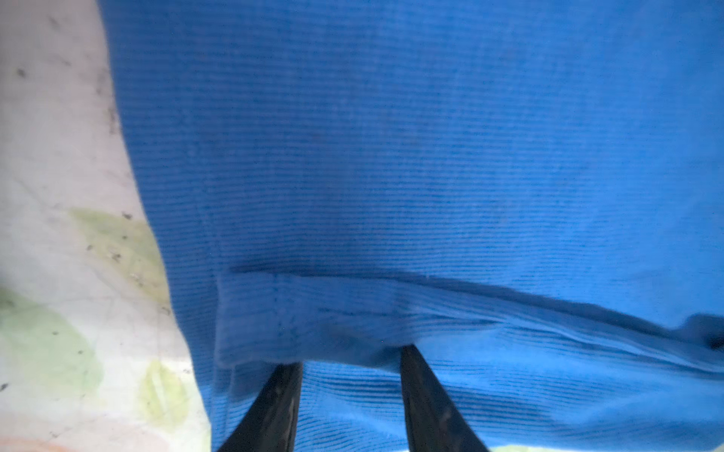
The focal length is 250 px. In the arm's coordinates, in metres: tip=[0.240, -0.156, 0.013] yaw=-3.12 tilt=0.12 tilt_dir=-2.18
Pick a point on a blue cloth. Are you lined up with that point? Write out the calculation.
Blue cloth: at (443, 176)
Going straight down, the gripper lands at: (351, 364)
Error right in the image ≈ 0.026 m
Error up in the image ≈ 0.065 m
Image right, in the arm's axes = (cos(yaw), sin(yaw)) = (cos(-3.12), sin(-3.12)) = (-1.000, -0.022)
Image up, in the arm's axes = (-sin(yaw), cos(yaw)) = (0.022, -1.000)
Move = error right · image right + error up · image up = 0.026 · (-1.000, -0.022) + 0.065 · (0.022, -1.000) = (-0.025, -0.066) m
Target = tip + move = (0.240, -0.156) + (-0.025, -0.066) = (0.215, -0.222) m
Distance to move = √((-0.025)² + (-0.066)²) = 0.071 m
Lined up (within 0.02 m)? 0.071 ≥ 0.02, so no
